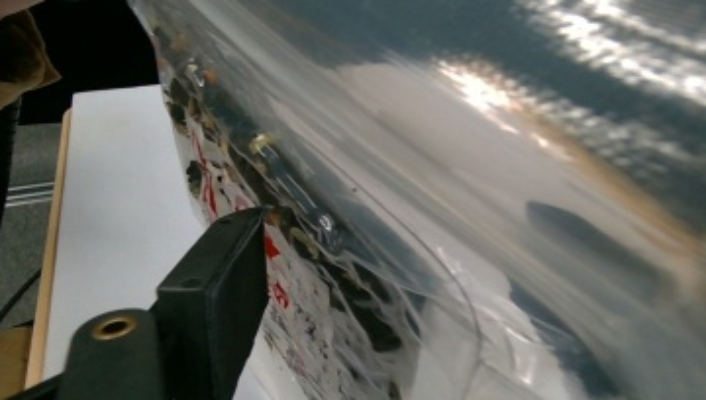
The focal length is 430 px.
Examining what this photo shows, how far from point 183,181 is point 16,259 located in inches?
38.91

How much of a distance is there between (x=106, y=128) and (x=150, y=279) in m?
0.21

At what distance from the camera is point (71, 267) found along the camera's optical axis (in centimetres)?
32.8

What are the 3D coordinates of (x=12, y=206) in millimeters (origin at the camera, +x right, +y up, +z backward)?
(-964, -20, -1206)

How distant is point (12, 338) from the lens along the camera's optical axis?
1.221 ft

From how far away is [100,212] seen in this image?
14.51 inches

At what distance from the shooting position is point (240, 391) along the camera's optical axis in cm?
27.1

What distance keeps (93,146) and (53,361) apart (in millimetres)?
232

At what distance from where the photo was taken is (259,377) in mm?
273

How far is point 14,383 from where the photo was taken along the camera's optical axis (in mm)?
329

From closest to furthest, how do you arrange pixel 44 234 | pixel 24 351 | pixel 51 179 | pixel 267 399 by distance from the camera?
pixel 267 399, pixel 24 351, pixel 44 234, pixel 51 179

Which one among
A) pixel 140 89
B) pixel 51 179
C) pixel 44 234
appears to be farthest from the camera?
pixel 51 179

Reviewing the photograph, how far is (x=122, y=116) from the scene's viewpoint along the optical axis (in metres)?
0.47

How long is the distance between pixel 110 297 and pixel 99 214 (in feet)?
0.30

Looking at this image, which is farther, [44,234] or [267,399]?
[44,234]

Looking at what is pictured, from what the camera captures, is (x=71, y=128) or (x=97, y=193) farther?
(x=71, y=128)

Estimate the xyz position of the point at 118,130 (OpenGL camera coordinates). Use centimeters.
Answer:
(-24.7, 7.3, -45.1)

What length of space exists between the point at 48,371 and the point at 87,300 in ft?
0.17

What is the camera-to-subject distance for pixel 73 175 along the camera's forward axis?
15.69 inches

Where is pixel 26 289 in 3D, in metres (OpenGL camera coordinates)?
(-0.790, -0.216, -1.028)

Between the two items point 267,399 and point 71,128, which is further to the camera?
point 71,128

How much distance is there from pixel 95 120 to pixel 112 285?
0.739ft

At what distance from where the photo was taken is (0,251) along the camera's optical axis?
1096 millimetres
